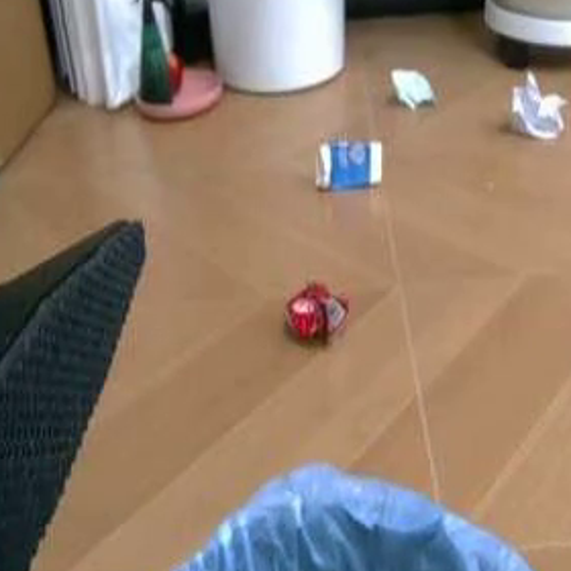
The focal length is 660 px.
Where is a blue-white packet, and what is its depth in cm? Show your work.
Location: (349, 164)
Endpoints: (317, 165), (380, 165)
Size in pixels = 380 - 317 = 63 px
Actual size ≈ 12.0 cm
Distance = focal length · actual size / size in pixels = 660 · 12.0 / 63 = 125.7 cm
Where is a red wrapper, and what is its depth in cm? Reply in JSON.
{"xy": [315, 315], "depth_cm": 91.3}
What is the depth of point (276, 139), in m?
1.443
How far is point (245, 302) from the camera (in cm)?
100.8
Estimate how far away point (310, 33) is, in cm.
161.3
